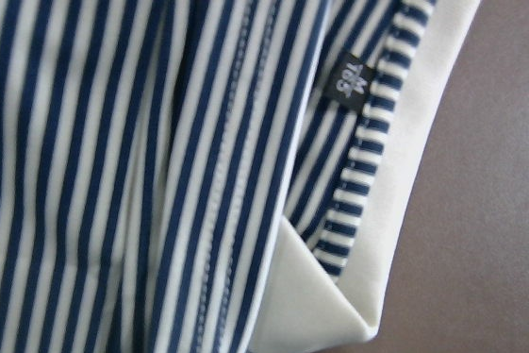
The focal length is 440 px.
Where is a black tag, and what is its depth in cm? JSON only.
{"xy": [350, 79], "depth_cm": 14.6}
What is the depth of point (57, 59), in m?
0.120
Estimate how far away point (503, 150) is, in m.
0.170
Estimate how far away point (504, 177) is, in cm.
17.3
